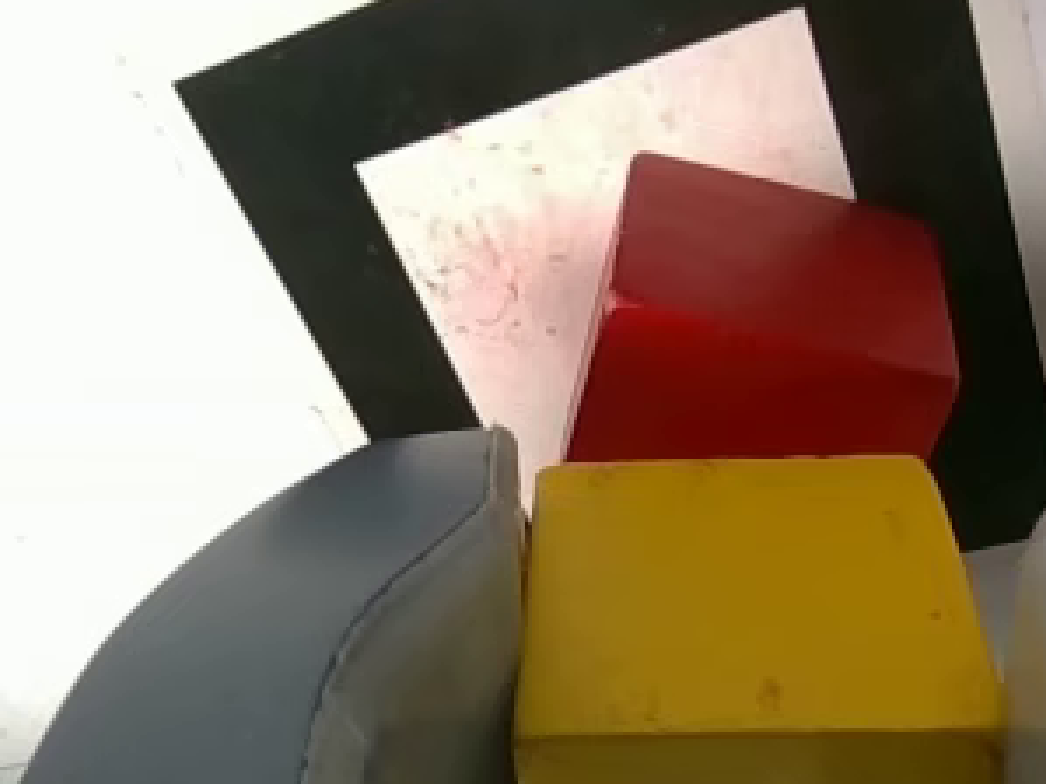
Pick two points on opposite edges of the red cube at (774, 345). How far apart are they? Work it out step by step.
Actual size: about 4.0 cm
Endpoints: (601, 305), (955, 387)
Size in pixels = sqrt((955 - 601)^2 + (387 - 305)^2) = 363 px
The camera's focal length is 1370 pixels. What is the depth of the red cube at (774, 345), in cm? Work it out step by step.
Depth = focal length * actual size / size in pixels = 1370 * 4.0 / 363 = 15.1 cm
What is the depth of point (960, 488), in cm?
20.4
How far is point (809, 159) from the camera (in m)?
0.17
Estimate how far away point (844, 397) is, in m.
0.15
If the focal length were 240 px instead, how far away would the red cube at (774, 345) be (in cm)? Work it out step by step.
Depth = focal length * actual size / size in pixels = 240 * 4.0 / 363 = 2.6 cm
